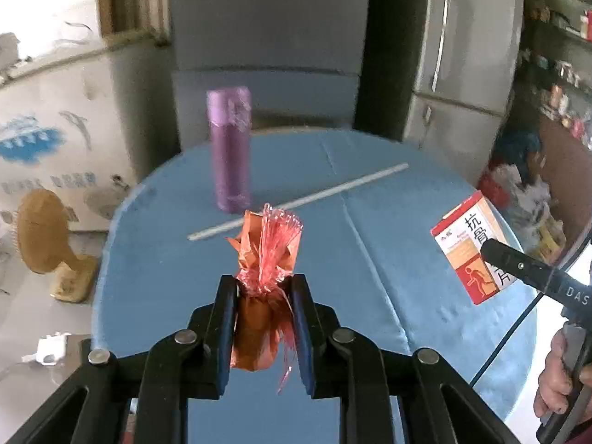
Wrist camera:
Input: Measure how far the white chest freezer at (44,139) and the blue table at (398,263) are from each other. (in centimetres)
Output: My estimate is 125.3 centimetres.
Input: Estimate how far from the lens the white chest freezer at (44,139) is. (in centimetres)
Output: Estimated at 87.5 centimetres.
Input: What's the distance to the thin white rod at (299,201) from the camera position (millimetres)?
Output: It's roughly 536 millimetres from the lens.
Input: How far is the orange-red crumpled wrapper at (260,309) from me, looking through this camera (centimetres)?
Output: About 11.2 centimetres from the camera.
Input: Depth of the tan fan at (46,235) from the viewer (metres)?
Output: 0.855 metres or so.
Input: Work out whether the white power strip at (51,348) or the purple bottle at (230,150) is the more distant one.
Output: The white power strip.
